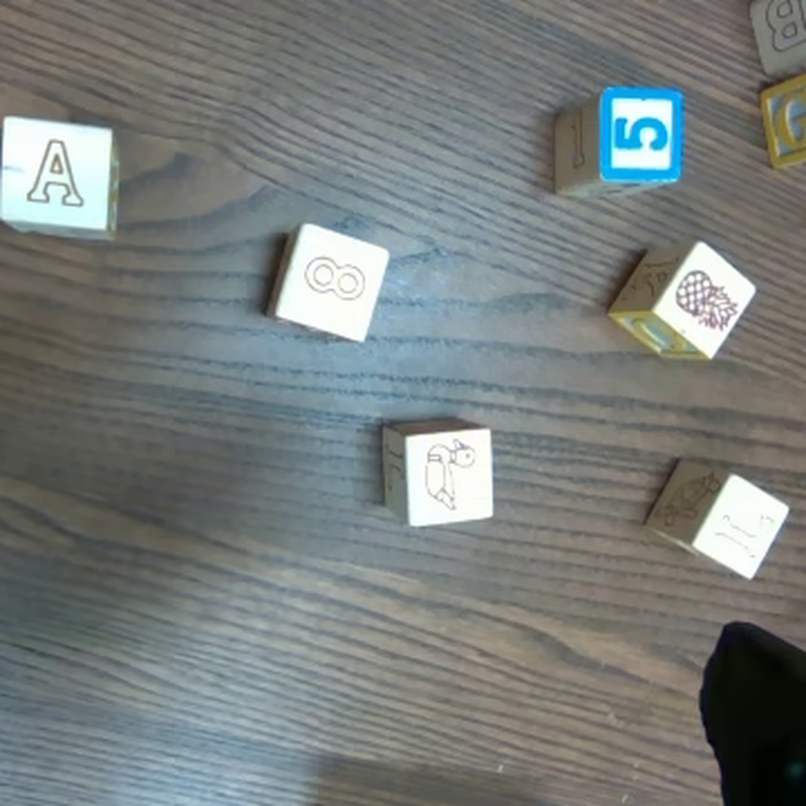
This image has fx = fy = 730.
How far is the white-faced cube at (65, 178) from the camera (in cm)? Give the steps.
Physical size ≈ 3.2 cm
Endpoints: (0, 173), (116, 183)
Size in pixels = sqrt((116 - 0)^2 + (183 - 173)^2) = 116 px
Distance from the camera = focal length * physical size / size in pixels = 730 * 3.2 / 116 = 20.1 cm
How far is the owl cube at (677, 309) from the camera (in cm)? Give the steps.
Physical size ≈ 4.0 cm
Endpoints: (651, 349), (716, 252)
Size in pixels = sqrt((716 - 651)^2 + (349 - 252)^2) = 117 px
Distance from the camera = focal length * physical size / size in pixels = 730 * 4.0 / 117 = 25.0 cm
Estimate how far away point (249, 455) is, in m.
0.257
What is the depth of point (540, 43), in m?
0.263
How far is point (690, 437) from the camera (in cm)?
28.9
